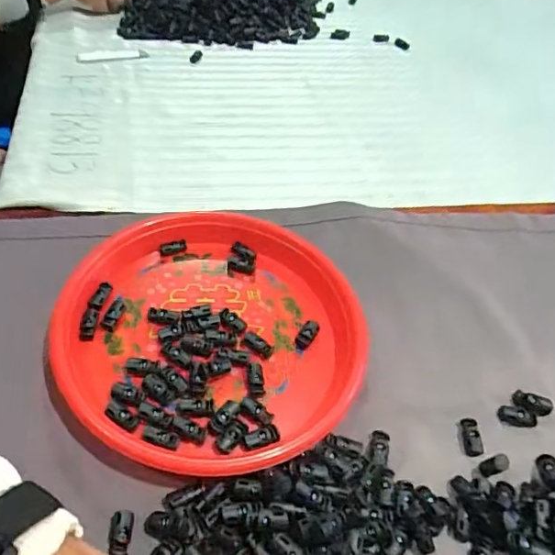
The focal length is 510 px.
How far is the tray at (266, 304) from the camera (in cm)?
44.0
